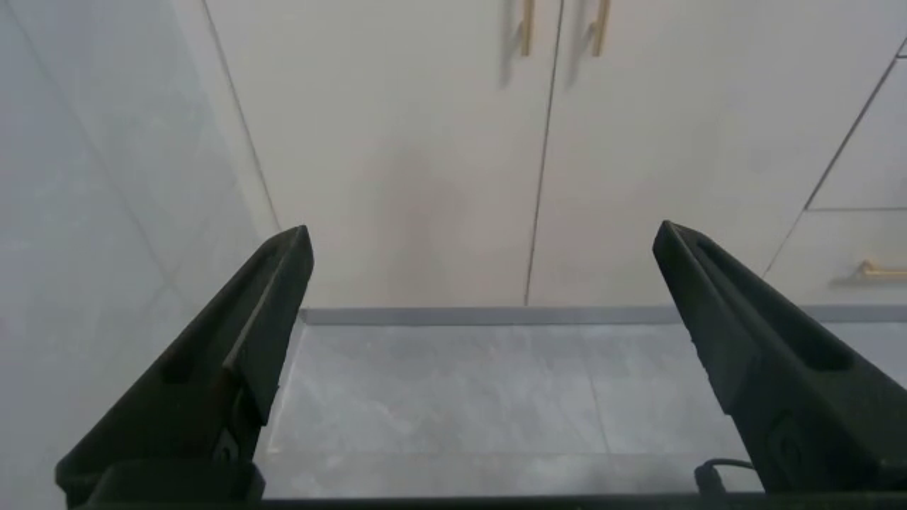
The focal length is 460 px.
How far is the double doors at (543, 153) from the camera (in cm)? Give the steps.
Real size ~ 76.5 cm
Opposite edges: (258, 153), (832, 153)
Size in the image = 832 - 258 = 574 px
Distance from the camera = focal length * real size / size in the image = 460 * 76.5 / 574 = 61.3 cm
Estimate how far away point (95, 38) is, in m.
0.385
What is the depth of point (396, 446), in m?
0.747
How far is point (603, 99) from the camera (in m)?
0.555
